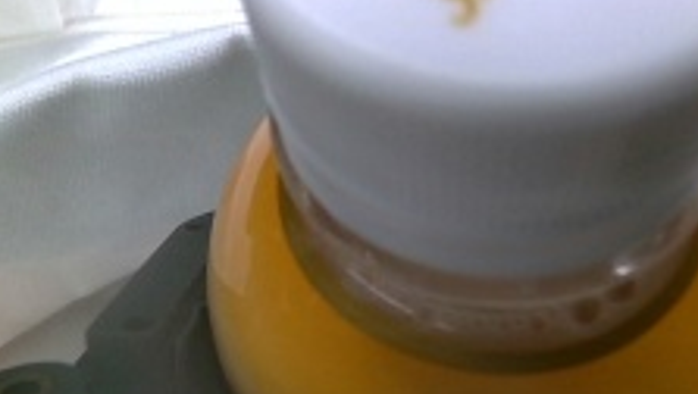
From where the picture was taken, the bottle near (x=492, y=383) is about 6.1 cm away.
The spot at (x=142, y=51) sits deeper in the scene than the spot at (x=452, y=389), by 6.9 cm.
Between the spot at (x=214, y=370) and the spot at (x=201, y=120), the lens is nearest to the spot at (x=214, y=370).
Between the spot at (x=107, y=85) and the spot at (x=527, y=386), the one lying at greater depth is the spot at (x=107, y=85).
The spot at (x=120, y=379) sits 7.4 cm from the camera.
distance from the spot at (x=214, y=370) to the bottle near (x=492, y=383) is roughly 3.7 cm
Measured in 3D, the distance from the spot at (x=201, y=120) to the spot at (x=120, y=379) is 7.9 cm.
